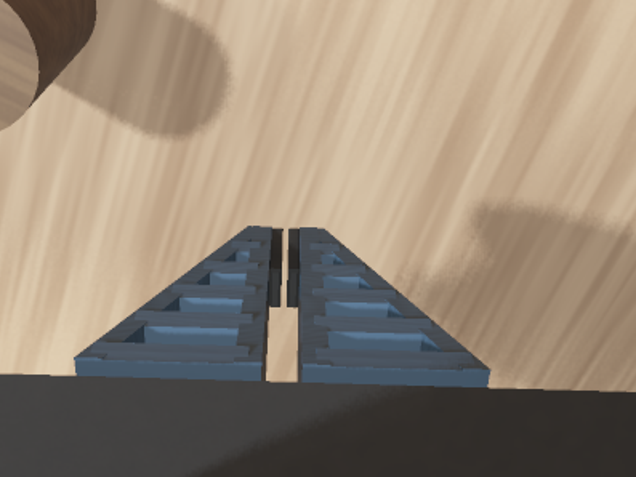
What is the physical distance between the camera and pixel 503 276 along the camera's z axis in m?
0.241

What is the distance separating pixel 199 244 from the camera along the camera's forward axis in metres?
0.235

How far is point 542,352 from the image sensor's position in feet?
0.837

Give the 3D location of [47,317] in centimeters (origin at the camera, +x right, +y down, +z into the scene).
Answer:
(-8.4, 2.5, 24.8)

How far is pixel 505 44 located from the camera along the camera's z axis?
0.207 m

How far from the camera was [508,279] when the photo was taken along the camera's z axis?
24.2 cm

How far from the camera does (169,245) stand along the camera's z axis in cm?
23.5

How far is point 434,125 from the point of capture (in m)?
0.217

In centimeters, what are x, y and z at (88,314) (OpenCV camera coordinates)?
(-7.1, 2.3, 24.7)

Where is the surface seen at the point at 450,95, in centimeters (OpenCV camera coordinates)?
(3.5, -3.8, 21.3)

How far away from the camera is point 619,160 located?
0.223 m

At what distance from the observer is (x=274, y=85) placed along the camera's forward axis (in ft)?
0.693
